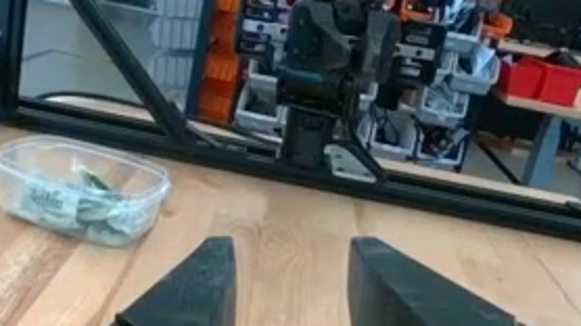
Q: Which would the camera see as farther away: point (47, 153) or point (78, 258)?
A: point (47, 153)
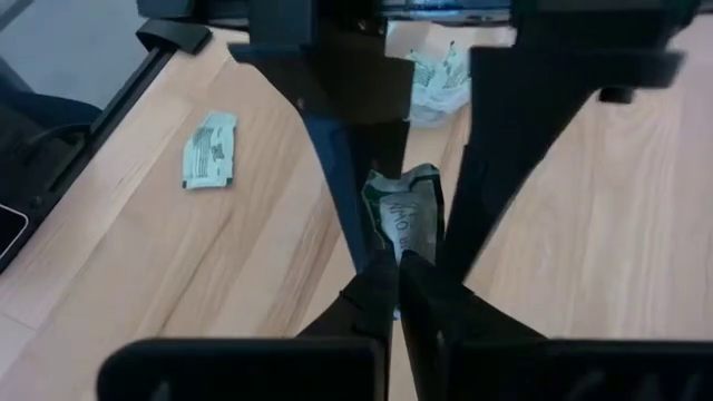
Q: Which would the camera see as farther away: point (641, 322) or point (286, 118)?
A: point (286, 118)
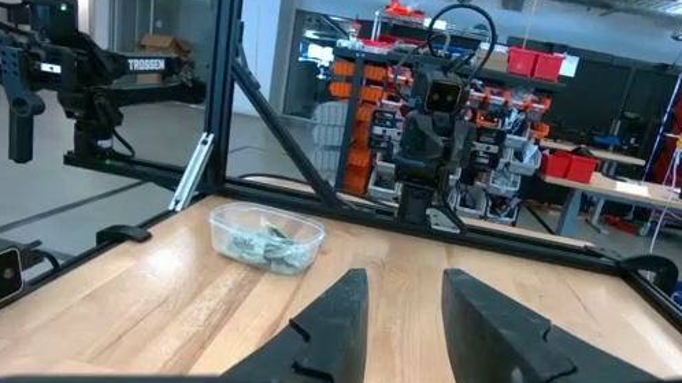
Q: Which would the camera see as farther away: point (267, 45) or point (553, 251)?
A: point (267, 45)
